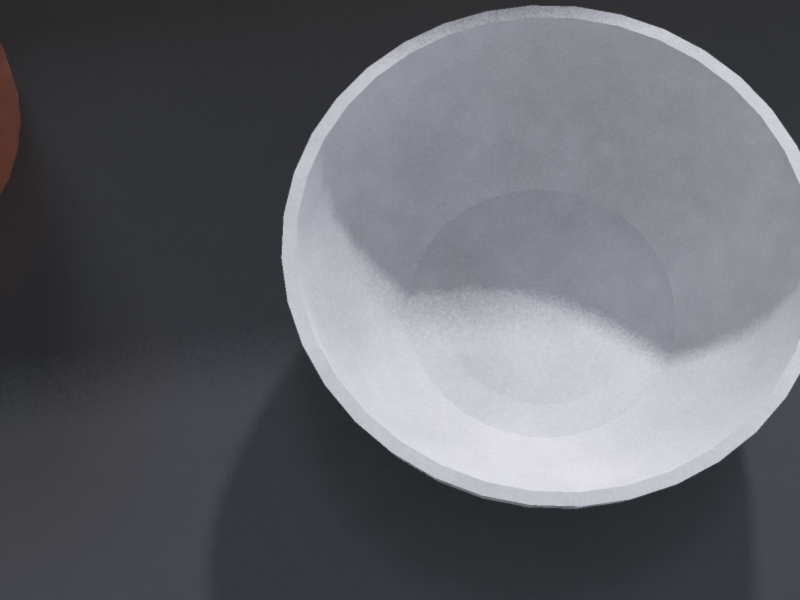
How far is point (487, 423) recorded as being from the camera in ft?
1.501

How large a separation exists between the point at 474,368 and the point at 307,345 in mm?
55

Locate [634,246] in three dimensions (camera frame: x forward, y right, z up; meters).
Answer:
(0.475, 0.055, 0.013)

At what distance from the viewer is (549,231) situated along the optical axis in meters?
0.476

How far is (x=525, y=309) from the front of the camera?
469 millimetres

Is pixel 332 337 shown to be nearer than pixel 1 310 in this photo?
Yes

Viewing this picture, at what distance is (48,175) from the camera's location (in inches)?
19.10

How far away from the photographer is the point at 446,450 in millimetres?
441

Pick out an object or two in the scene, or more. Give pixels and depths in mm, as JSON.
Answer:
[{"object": "bowl", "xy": [549, 256], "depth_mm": 474}]

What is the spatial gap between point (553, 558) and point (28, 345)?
13.0cm

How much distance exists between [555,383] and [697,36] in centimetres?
10.1

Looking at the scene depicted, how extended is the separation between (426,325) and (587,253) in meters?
0.042

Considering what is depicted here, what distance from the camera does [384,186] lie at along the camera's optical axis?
0.465 metres

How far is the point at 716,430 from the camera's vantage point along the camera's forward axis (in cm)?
43.2

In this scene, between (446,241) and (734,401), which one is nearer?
(734,401)

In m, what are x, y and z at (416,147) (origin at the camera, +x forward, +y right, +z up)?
(0.467, 0.004, 0.035)

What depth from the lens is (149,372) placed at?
0.466 meters
